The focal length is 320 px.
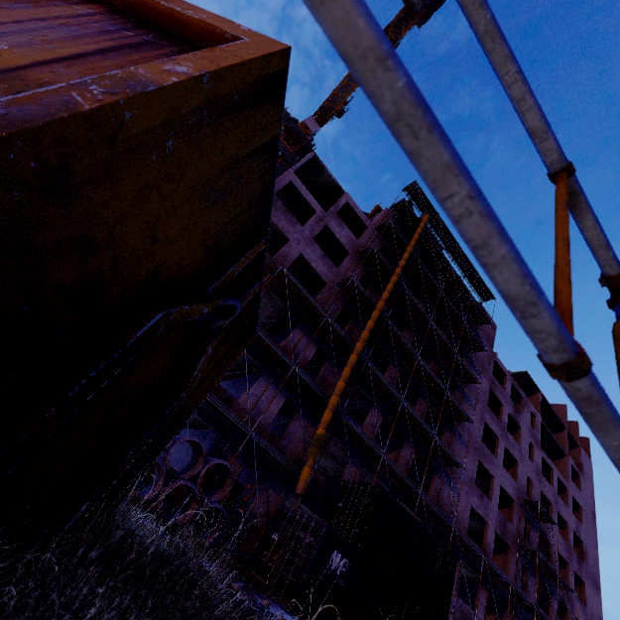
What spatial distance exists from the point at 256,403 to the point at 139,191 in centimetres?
1664

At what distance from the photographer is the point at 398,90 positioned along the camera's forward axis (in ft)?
0.77

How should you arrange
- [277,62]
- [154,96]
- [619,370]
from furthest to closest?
[277,62]
[154,96]
[619,370]

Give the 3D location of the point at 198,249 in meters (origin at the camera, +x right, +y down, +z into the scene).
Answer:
(-0.42, -0.22, 1.19)

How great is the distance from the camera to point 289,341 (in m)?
19.1

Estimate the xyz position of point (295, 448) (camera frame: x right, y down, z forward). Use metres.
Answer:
(-0.83, 7.66, 17.40)

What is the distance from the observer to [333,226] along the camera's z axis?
24.5 m

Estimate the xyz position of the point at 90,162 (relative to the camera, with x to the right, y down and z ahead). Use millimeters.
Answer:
(-458, -307, 664)

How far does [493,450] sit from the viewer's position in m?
33.9

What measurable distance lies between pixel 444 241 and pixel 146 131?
121 feet

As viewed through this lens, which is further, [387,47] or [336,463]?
[336,463]

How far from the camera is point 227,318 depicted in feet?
5.11

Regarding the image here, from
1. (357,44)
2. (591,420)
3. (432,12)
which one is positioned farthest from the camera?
(432,12)

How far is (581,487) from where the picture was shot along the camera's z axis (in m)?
40.7

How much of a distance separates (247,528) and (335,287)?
14873mm

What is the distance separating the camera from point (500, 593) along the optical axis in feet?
81.6

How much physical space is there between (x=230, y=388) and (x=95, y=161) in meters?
21.6

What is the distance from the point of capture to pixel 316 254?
22.5 m

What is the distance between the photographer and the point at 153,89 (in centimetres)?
71

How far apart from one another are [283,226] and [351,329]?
857cm

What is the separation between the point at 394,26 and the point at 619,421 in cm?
4892

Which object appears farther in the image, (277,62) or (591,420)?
(277,62)

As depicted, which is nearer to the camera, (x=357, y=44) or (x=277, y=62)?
(x=357, y=44)
